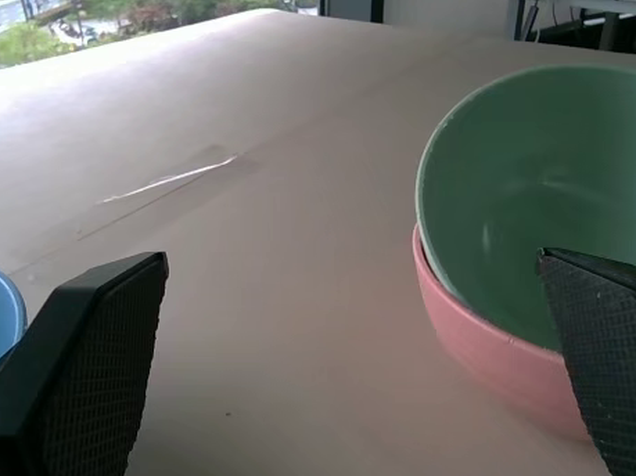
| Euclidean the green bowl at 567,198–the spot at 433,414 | 105 millimeters |
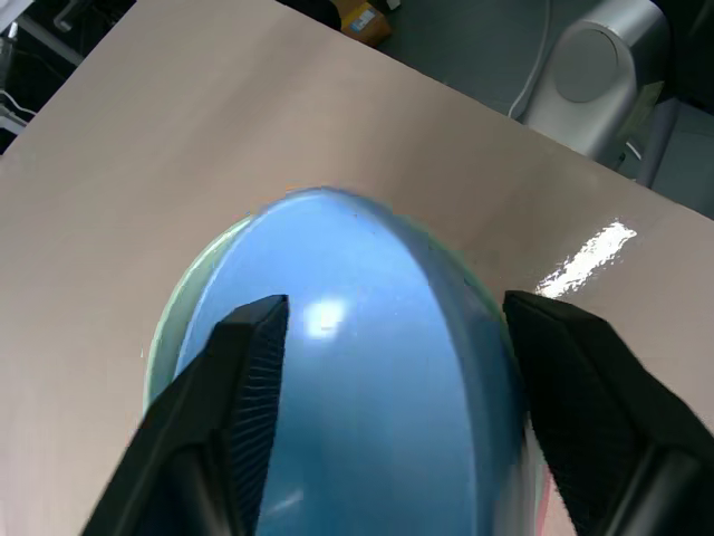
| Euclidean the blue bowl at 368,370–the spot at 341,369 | 11 millimeters |
